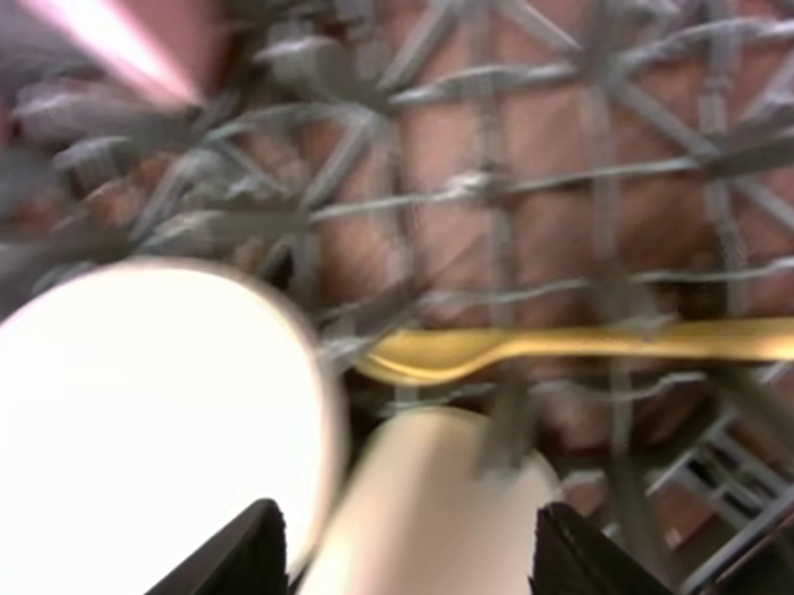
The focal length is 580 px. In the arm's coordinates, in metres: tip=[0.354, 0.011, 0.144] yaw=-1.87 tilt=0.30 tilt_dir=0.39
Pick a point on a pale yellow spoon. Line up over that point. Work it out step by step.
Pale yellow spoon: pixel (419, 358)
Where the gripper would land: (475, 349)
Error right in the image ≈ -0.020 m
Error up in the image ≈ -0.004 m
Image right, in the arm's axes = (cos(yaw), sin(yaw)) = (cos(-1.87), sin(-1.87)) = (-0.295, -0.956)
Image up, in the arm's axes = (-sin(yaw), cos(yaw)) = (0.956, -0.295)
Move = error right · image right + error up · image up = -0.020 · (-0.295, -0.956) + (-0.004) · (0.956, -0.295) = (0.002, 0.020) m
Target = tip + move = (0.354, 0.011) + (0.002, 0.020) = (0.356, 0.031) m
Length of the move = √(0.002² + 0.020²) = 0.02010 m
Lined up to begin with (within 0.02 m)? 0.02010 ≥ 0.02, so no
